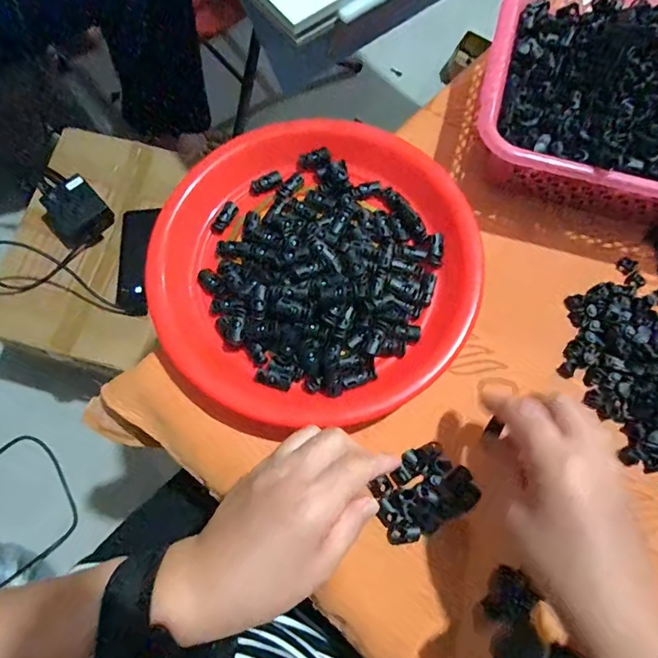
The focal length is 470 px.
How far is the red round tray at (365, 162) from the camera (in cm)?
39.0
